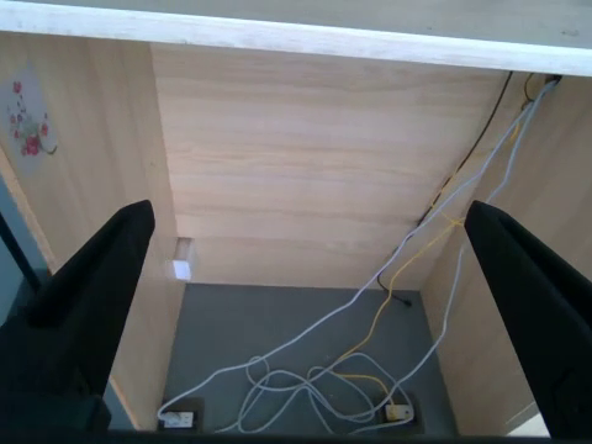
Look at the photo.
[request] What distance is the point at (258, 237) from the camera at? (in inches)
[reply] 41.5 in
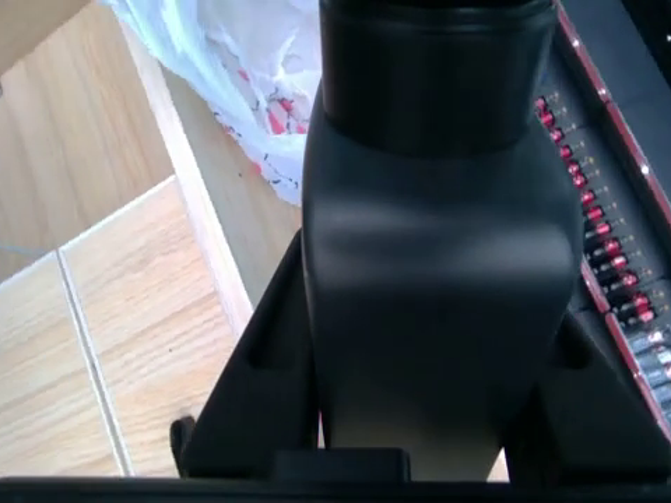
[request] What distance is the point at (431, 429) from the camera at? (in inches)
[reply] 3.2 in
